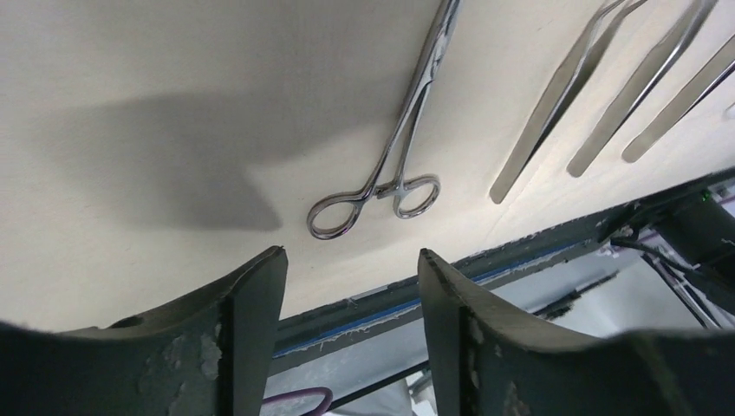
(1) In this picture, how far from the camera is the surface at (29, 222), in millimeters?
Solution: Around 104 mm.
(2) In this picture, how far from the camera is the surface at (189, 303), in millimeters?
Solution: Around 87 mm.
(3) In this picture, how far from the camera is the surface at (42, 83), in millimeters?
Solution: Around 78 mm.
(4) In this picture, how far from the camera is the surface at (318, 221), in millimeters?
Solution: Around 165 mm.
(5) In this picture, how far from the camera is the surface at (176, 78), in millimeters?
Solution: Around 88 mm.
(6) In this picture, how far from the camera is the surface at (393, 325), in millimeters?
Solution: Around 355 mm.
